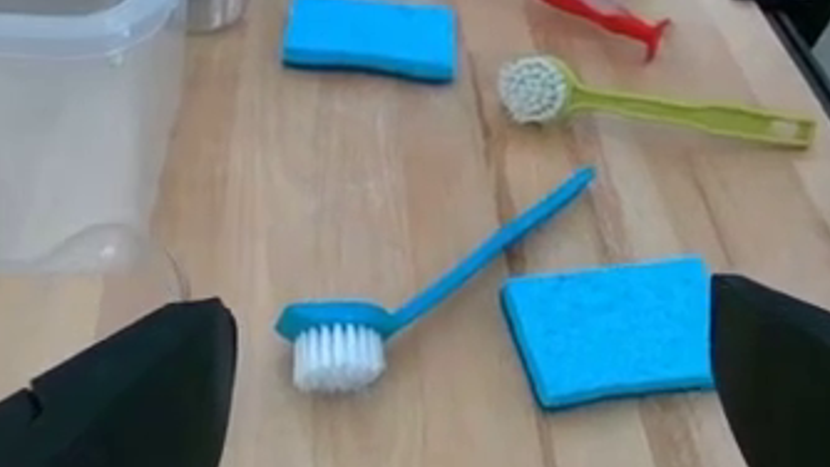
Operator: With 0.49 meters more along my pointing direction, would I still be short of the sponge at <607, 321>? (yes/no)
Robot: No.
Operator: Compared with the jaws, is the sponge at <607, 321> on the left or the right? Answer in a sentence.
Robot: The sponge at <607, 321> lies to the gripper's right.
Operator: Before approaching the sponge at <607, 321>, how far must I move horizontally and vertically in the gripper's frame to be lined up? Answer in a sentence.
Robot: Move the gripper 0.086 meters to the right and 0.131 meters down.
